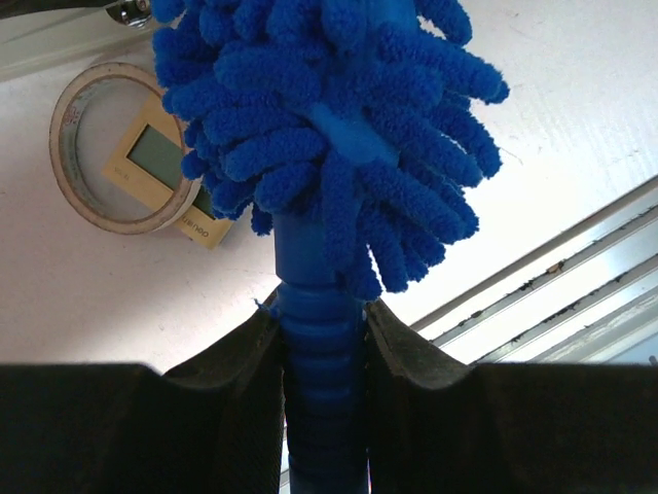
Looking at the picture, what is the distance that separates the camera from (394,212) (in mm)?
104

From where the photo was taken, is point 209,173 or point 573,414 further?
point 209,173

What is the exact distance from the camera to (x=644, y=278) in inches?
10.23

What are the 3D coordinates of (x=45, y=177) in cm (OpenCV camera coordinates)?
(-17.0, -4.1, 24.0)

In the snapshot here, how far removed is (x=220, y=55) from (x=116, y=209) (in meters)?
0.17

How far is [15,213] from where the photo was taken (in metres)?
0.24

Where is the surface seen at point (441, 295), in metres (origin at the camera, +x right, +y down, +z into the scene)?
(0.072, 0.032, 0.260)

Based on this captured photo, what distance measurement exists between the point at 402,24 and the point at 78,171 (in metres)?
0.22

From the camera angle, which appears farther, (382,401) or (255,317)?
(255,317)

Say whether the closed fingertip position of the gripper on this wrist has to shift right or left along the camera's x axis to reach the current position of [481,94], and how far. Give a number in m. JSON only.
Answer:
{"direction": "right", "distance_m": 0.037}

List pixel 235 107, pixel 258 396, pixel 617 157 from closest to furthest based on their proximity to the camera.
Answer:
1. pixel 258 396
2. pixel 235 107
3. pixel 617 157

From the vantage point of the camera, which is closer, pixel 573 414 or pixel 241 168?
pixel 573 414

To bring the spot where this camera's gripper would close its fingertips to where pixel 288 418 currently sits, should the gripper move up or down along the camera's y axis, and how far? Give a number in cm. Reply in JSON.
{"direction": "down", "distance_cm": 3.1}

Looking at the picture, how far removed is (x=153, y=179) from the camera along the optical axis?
22.7 centimetres

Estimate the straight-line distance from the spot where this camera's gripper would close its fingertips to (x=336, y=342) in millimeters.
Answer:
40

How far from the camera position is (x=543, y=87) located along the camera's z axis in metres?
0.23

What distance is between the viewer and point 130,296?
0.26 meters

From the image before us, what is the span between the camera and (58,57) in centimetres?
22.1

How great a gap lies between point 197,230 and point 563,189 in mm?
222

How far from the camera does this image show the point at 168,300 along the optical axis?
0.841 ft

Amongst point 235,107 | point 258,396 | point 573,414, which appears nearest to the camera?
point 573,414

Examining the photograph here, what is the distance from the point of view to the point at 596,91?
0.773 feet

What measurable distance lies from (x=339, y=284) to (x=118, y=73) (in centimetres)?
18.2

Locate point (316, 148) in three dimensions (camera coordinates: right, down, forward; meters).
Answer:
(-0.003, -0.023, 0.097)

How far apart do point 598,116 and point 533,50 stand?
0.06 meters

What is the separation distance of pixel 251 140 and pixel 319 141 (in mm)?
17

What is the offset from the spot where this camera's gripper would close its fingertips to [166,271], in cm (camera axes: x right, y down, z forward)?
(-10.1, -0.2, 10.3)
